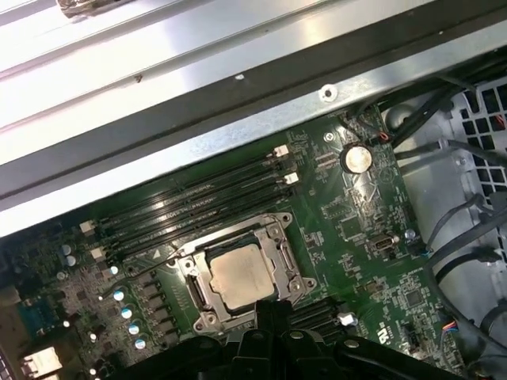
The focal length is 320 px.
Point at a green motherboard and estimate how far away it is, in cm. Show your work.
Position in the image: (99, 273)
Opposite edges: (70, 342), (417, 230)
Size in the image = sqrt((417 - 70)^2 + (342 - 230)^2) = 365 px
True size: about 28.9 cm
Distance from the camera = focal length * true size / size in the image = 320 * 28.9 / 365 = 25.3 cm
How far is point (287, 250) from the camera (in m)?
0.242
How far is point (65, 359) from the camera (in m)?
0.225
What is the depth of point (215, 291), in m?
0.242
